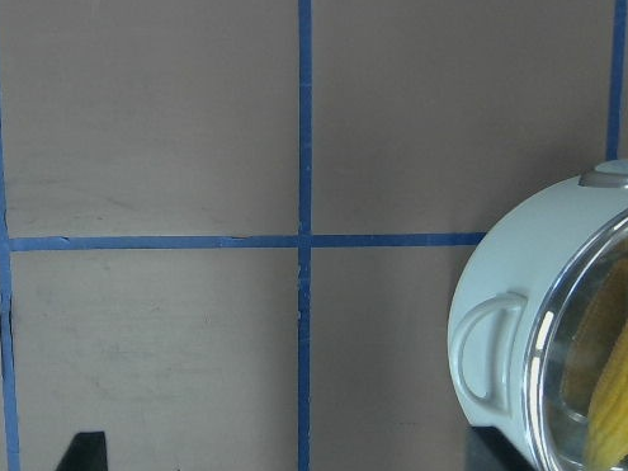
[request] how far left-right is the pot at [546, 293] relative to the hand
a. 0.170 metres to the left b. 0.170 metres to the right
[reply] b. 0.170 metres to the right
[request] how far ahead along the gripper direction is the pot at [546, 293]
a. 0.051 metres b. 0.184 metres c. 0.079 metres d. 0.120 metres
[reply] b. 0.184 metres
